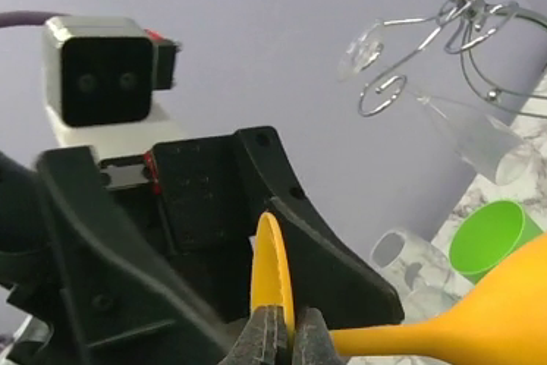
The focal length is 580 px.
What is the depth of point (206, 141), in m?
0.27
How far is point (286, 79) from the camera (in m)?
0.82
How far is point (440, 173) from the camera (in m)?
0.93
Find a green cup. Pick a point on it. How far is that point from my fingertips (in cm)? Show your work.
Where the fingertips would meet: pixel (292, 321), depth ≈ 14.9 cm
Green cup: pixel (497, 227), depth ≈ 54.7 cm
Forward = object depth - fingertip depth = 54.7 - 14.9 = 39.8 cm
Right of the fingertips ≈ 17.9 cm
Down from the fingertips ≈ -3.7 cm
Distance = √(forward² + right² + down²) = √(39.8² + 17.9² + (-3.7)²) = 43.8 cm
